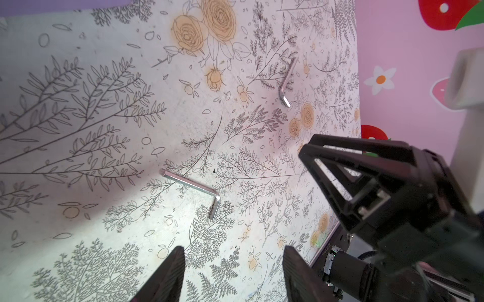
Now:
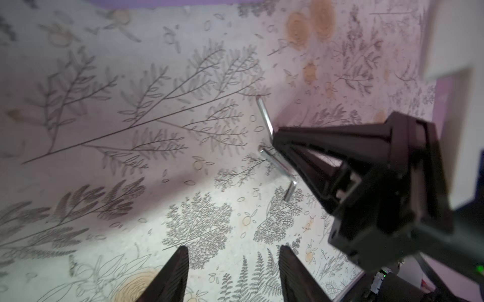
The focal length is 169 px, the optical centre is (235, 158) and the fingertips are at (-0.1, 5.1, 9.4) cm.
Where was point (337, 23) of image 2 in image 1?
[239, 22]
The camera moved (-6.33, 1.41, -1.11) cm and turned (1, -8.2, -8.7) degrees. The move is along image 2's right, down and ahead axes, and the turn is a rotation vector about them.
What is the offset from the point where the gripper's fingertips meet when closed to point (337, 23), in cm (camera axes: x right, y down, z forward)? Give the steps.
Match in image 1: (239, 22)
Lens distortion: small
Without the rotation = (239, 22) rotated by (-1, 8.2, 8.7) degrees = (284, 28)
Parallax in x = 284 - 337 = -53 px
Pixels from centre = 284 - 235 = 49 px
Depth = (focal length * move right - pixels from centre * move ahead) / parallax = (169 * (-6.33) - 49 * (-1.11)) / (-53) = (-1069.77 - (-54.39)) / (-53) = -1015.38 / (-53) = 19.2 cm
Right of the camera ≈ 11.6 cm
Down from the camera ≈ -14.4 cm
From the fingertips = (right, down, depth) - fingertips = (11.6, -14.4, 19.2) - (-0.1, 5.1, 9.4) = (11.7, -19.5, 9.8) cm
Between the fingers? no
